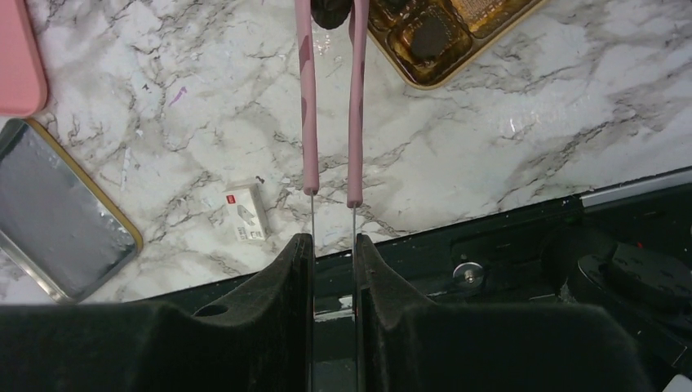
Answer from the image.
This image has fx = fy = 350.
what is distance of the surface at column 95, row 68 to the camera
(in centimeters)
33.4 cm

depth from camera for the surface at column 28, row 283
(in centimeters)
46.7 cm

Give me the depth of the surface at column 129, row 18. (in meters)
0.309 m

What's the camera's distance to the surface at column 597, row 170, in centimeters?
27.4 cm

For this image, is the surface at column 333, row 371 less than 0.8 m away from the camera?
Yes

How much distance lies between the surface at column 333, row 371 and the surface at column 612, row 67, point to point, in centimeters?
38.7 cm

